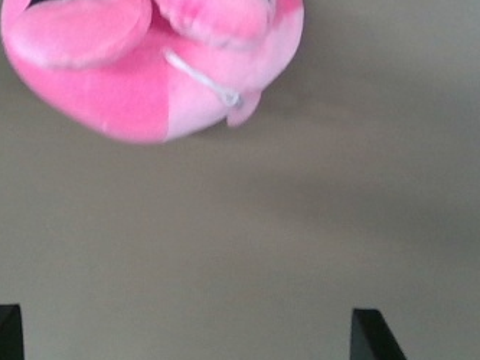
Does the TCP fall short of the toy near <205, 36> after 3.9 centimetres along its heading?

Yes.

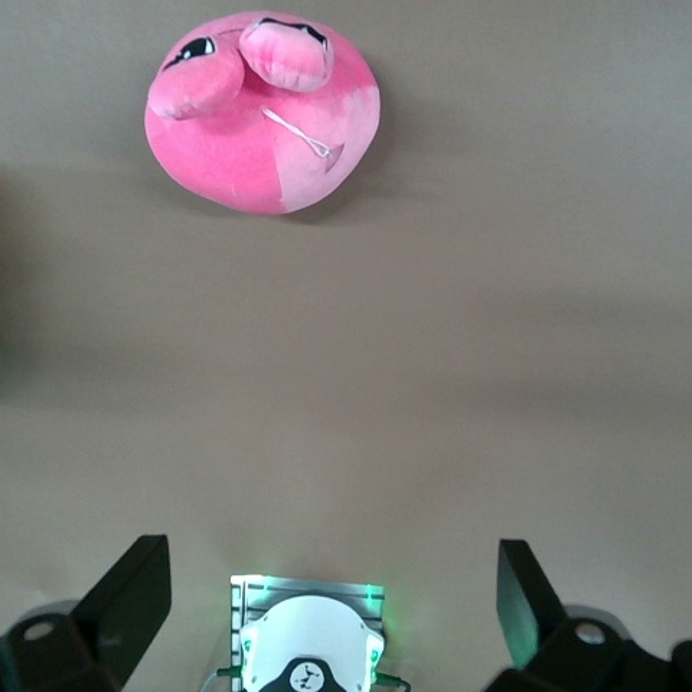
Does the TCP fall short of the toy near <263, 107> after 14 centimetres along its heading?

Yes.

